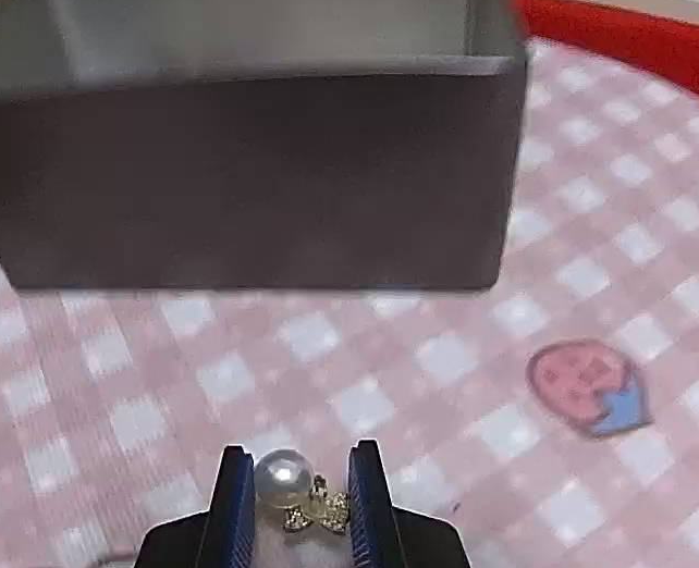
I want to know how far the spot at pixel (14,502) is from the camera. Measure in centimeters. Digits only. 14.0
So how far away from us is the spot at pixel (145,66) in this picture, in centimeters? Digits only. 22.9
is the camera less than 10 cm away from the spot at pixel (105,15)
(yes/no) no
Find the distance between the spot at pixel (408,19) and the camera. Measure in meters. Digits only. 0.214
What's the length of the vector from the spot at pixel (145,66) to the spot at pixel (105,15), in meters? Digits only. 0.025
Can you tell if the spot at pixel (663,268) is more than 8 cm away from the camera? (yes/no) yes
